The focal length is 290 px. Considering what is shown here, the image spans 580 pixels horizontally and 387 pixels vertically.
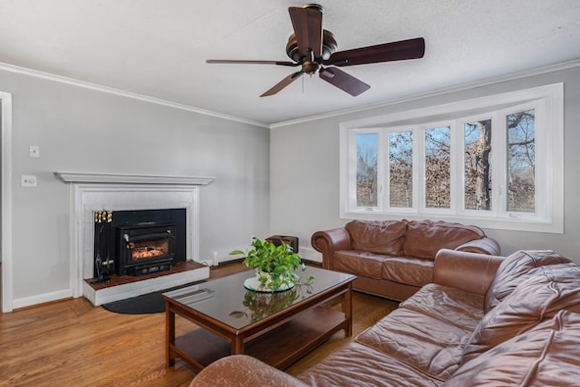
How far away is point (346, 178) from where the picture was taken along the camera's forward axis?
4.55 meters

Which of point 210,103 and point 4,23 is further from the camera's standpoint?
point 210,103

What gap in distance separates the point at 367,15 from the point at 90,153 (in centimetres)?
327

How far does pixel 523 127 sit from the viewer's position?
3.31 meters

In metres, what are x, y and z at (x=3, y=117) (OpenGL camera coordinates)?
(-2.84, 0.76, -2.88)

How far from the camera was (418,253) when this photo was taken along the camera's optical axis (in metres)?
3.36

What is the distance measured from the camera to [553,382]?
1.87ft

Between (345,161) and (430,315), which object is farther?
(345,161)

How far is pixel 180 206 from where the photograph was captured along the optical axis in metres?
4.15

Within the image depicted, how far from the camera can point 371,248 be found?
3646mm

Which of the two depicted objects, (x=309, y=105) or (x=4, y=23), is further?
(x=309, y=105)

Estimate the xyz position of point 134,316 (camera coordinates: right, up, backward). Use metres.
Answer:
(-1.47, -1.17, -2.74)

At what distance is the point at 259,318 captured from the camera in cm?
165

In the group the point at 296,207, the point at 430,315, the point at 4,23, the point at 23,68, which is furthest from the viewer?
the point at 296,207

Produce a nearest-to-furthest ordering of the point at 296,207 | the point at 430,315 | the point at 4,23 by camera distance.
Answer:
the point at 430,315 → the point at 4,23 → the point at 296,207

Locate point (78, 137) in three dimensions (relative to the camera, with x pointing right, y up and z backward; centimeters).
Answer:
(-241, 64, -333)

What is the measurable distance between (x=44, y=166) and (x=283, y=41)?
2.82m

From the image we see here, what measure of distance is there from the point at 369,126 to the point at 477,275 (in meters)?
2.80

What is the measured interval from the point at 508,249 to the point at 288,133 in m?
3.55

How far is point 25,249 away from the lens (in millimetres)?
2974

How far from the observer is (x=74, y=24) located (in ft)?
7.14

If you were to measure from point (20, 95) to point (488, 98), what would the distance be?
5007 mm

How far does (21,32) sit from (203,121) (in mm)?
2342
